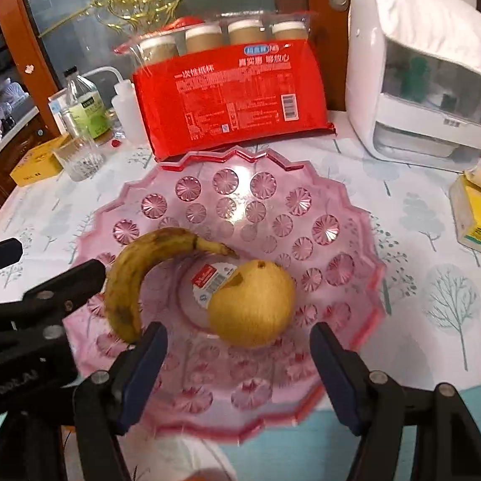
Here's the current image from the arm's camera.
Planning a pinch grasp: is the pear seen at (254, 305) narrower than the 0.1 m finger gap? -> yes
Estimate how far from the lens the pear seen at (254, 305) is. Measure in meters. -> It's roughly 0.176 m from the lens.
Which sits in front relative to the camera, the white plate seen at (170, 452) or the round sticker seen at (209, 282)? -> the white plate
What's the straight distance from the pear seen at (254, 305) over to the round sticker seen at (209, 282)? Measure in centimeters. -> Around 9.1 cm.
